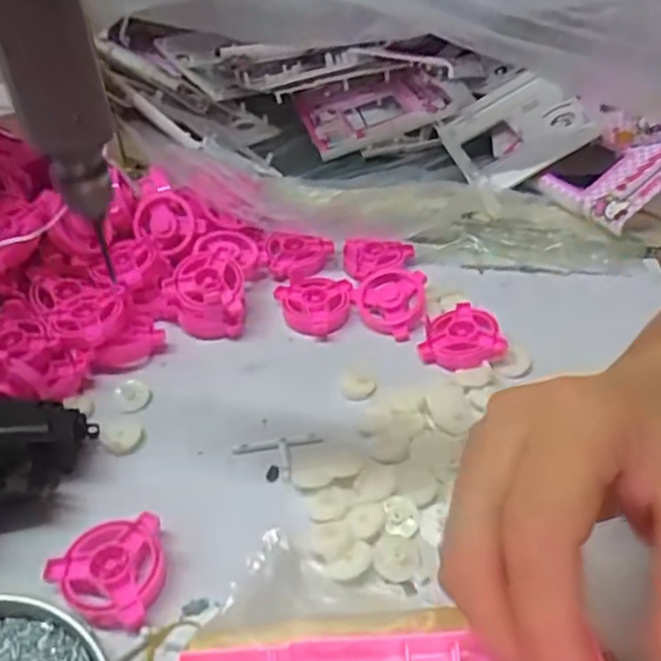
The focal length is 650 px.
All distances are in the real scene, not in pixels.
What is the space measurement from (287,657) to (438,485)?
132 mm

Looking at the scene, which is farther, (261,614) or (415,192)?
(415,192)

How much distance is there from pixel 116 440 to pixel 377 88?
0.459 metres

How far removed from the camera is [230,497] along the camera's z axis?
357 mm

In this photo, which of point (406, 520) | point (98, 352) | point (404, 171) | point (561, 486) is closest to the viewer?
point (561, 486)

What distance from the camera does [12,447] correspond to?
0.339 metres

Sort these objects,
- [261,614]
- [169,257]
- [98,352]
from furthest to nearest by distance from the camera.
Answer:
1. [169,257]
2. [98,352]
3. [261,614]

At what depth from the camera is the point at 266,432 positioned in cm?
38.8

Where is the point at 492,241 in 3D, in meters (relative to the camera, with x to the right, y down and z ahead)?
(0.129, -0.071, 0.518)

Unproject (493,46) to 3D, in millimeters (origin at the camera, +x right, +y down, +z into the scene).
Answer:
(123, -213, 490)

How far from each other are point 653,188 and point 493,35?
0.542 ft

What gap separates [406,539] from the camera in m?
0.330

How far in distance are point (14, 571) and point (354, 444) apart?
0.189 metres

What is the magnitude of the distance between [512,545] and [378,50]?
1.882 ft

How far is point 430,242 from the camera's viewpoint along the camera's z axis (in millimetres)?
521

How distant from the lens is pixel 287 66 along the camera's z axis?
29.46 inches

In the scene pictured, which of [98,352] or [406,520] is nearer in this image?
[406,520]

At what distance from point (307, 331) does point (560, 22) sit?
0.289 metres

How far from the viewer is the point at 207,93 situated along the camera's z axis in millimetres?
717

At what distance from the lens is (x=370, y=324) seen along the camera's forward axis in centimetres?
46.2

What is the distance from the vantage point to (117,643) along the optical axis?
297 mm

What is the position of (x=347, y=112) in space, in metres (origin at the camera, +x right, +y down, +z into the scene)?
(0.018, -0.226, 0.676)
